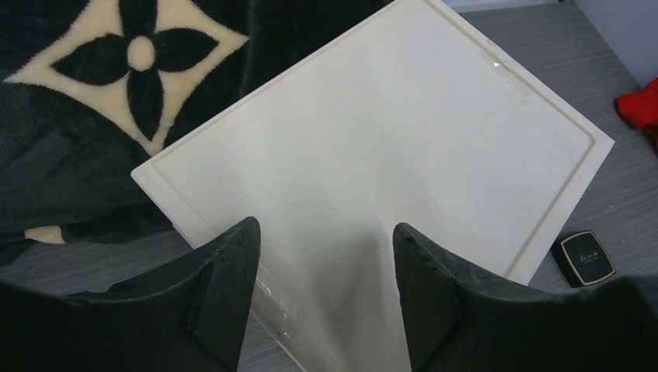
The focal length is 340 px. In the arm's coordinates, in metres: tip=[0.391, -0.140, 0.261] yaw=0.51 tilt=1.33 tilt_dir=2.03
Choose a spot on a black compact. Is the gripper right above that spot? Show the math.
Black compact: pixel (579, 252)
Where the gripper would land: (319, 235)
Gap right in the picture ≈ 0.382 m
Gap up in the picture ≈ 0.064 m, ignoring height (the point only appears below the landing spot because of the viewpoint)
Picture right, in the arm's axes = (cos(yaw), sin(yaw)) = (cos(0.51), sin(0.51)) = (0.873, 0.488)
Picture up, in the arm's axes = (-sin(yaw), cos(yaw)) = (-0.488, 0.873)
Move = gap right × picture right + gap up × picture up = 0.382 × (0.873, 0.488) + 0.064 × (-0.488, 0.873) = (0.302, 0.242) m
New position = tip + move = (0.391, -0.140) + (0.302, 0.242) = (0.693, 0.102) m
Distance to move = √(0.302² + 0.242²) = 0.387 m
Lined up (within 0.02 m)? 0.387 ≥ 0.02, so no
